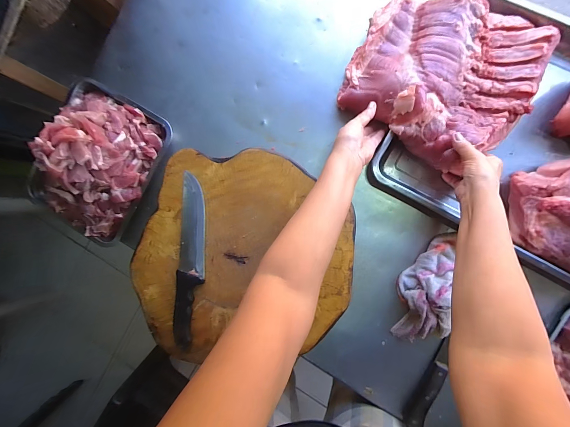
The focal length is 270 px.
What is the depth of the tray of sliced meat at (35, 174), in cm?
54.6
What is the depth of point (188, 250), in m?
0.488
